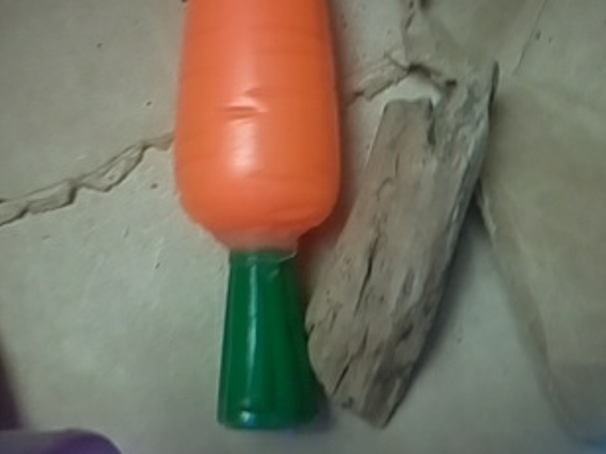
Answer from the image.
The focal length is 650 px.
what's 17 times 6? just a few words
it's 102

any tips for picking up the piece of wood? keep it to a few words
grip gently, watch for splinters

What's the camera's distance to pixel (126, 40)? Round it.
approx. 13 centimetres

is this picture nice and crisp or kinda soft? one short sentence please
it's a bit soft and blurry, with little fine detail.

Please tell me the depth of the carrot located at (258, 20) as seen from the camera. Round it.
approx. 11 centimetres

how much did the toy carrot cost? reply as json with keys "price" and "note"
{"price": null, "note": "can't tell the price from a photo"}

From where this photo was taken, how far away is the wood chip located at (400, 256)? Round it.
approx. 11 centimetres

